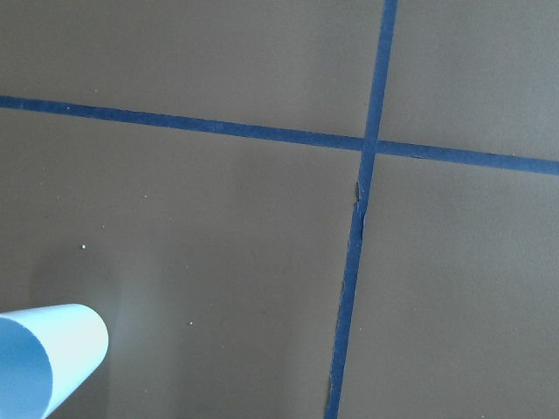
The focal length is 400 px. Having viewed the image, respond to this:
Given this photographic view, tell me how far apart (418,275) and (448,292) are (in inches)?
0.98

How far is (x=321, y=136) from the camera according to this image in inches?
12.22

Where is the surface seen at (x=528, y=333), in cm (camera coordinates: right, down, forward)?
(18.1, 9.1, 29.4)

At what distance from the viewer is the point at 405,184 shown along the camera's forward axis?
0.998 feet

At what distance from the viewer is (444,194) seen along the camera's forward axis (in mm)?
301

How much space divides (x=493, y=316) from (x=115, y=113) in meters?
0.331

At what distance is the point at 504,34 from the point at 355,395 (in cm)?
29.3

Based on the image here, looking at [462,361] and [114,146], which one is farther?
[114,146]

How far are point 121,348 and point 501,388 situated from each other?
29.1 cm

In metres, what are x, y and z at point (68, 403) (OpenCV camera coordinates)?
(-0.171, 0.158, 0.325)

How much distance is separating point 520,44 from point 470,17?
0.042 meters

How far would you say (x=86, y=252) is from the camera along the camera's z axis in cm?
32.6

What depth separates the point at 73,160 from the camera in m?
0.329

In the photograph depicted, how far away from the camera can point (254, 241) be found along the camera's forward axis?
31.4cm

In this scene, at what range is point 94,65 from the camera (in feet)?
1.078

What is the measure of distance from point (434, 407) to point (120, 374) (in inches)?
9.59

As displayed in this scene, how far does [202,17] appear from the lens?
1.054ft

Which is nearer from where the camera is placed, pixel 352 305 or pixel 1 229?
pixel 352 305

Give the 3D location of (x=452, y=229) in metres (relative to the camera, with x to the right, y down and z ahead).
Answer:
(0.127, 0.016, 0.300)

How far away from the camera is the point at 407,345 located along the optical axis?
302 mm
